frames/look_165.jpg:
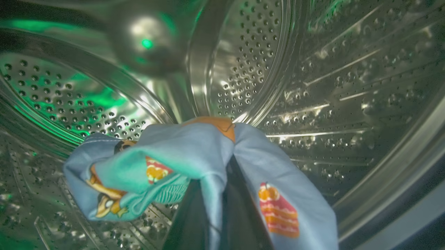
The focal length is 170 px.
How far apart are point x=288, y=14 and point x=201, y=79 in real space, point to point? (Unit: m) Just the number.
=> 0.186
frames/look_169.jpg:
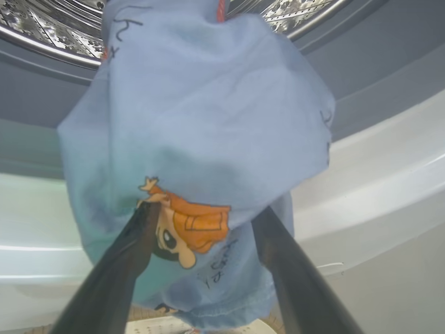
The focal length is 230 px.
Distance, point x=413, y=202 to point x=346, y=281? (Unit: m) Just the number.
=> 0.319
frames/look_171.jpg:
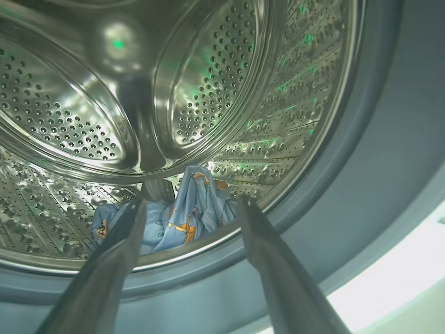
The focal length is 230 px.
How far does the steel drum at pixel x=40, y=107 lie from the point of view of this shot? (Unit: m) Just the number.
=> 0.346
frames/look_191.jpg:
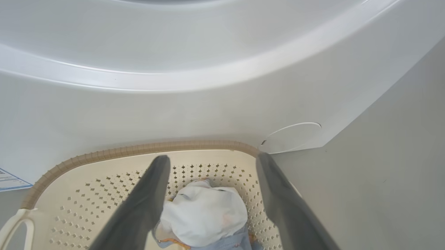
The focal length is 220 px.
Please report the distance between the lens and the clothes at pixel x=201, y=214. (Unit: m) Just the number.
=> 0.296
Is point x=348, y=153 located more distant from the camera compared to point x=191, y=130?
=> Yes.
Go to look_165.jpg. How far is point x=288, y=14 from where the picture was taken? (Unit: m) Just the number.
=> 0.283
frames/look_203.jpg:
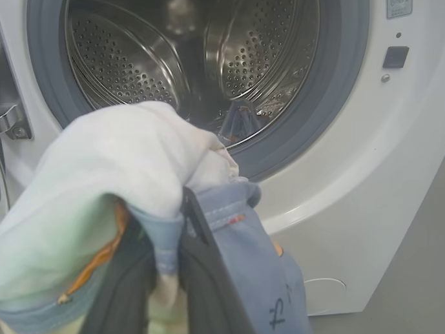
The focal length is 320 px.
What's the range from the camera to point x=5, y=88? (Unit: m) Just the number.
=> 0.281
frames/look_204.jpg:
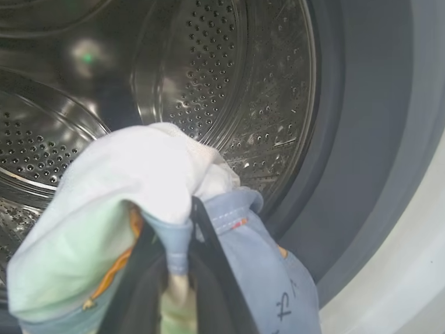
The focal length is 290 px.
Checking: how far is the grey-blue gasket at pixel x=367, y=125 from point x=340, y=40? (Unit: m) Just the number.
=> 0.047
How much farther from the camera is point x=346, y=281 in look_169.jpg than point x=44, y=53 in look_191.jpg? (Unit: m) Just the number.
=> 0.246
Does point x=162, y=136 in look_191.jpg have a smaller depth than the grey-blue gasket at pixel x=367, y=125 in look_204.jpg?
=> No.
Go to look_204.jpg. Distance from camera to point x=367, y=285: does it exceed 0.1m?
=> Yes.
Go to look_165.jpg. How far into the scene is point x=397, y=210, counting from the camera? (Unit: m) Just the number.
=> 0.100
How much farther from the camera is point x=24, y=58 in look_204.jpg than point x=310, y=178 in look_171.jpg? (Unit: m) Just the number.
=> 0.139
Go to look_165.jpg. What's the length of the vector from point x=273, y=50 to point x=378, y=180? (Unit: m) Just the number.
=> 0.262
